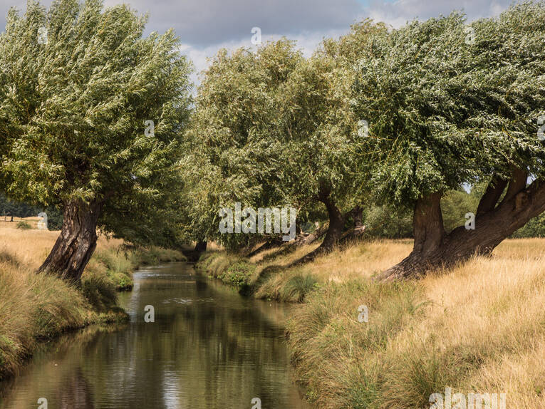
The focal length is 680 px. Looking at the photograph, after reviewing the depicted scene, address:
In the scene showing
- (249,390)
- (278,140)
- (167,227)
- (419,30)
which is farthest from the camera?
(278,140)

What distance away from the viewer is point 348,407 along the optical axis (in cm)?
1206

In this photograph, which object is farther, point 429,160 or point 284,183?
point 284,183

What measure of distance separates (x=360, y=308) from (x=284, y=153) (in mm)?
21286

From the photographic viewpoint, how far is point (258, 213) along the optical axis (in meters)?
39.0

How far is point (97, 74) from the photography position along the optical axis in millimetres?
24893

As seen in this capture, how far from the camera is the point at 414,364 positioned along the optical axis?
455 inches

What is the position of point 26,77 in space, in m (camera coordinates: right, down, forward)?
(-8.99, -4.63, 24.98)

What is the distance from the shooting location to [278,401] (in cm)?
1517

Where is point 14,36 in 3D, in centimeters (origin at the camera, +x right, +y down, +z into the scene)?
(-986, -639, 2622)

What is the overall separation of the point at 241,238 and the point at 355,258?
7593 mm

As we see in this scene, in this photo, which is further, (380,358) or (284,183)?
(284,183)

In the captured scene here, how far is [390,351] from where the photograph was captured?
13158 mm

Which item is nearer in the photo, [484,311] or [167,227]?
[484,311]

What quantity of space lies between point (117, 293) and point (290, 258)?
14.2 meters

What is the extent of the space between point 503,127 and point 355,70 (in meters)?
6.21

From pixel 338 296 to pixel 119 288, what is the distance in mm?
22902

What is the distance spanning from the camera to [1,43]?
26.2m

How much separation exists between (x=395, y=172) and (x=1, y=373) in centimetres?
1554

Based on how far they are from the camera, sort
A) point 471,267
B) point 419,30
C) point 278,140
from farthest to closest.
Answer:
1. point 278,140
2. point 419,30
3. point 471,267

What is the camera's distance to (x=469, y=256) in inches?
1112

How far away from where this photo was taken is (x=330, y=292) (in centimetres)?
2283

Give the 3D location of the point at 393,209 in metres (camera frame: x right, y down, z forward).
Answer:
(5.12, 0.24, 28.89)
